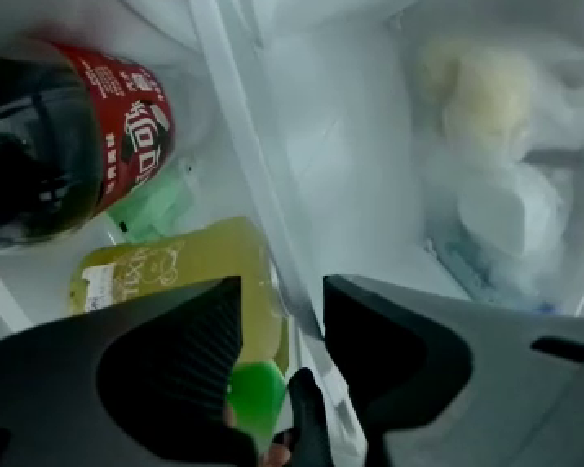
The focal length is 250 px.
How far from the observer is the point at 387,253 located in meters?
0.442

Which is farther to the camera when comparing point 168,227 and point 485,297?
point 485,297

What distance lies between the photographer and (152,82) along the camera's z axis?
130 millimetres

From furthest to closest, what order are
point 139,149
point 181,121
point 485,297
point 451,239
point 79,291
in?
1. point 451,239
2. point 485,297
3. point 181,121
4. point 79,291
5. point 139,149

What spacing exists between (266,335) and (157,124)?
15.0cm

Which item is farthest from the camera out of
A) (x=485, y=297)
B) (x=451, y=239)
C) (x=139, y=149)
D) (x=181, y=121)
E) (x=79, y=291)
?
(x=451, y=239)

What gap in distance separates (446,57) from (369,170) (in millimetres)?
192

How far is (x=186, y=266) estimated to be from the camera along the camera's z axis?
0.146 m

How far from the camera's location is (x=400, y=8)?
0.209 m

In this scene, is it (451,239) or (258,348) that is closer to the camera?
(258,348)

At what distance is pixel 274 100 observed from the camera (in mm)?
296

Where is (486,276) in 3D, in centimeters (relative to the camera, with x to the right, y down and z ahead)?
(24.8, 6.9, 28.2)

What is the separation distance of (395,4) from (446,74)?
0.343 feet

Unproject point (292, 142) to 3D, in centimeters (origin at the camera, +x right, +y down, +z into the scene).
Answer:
(0.2, -12.6, 32.9)

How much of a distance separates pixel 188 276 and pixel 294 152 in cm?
24.8

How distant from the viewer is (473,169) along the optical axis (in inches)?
9.28

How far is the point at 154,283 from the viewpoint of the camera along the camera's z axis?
143 mm

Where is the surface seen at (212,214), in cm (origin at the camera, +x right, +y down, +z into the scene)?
(-12.4, -2.6, 37.9)

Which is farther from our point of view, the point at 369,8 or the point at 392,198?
the point at 392,198

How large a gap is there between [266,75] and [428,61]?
0.210 meters

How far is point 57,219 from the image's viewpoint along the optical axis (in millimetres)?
87

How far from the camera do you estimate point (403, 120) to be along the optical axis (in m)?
0.321

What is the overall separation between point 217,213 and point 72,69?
0.312 meters
